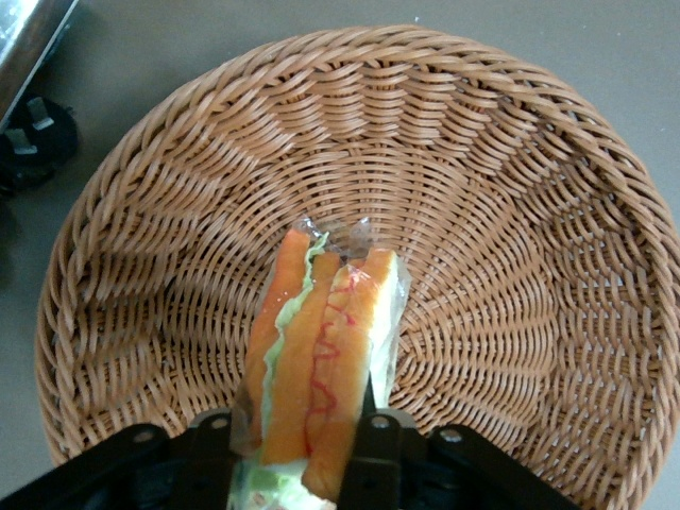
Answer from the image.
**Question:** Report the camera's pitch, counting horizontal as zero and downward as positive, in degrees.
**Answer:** 81 deg

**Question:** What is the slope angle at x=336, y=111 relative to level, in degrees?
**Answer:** 62 deg

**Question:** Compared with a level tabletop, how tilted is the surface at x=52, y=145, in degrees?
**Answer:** 49 deg

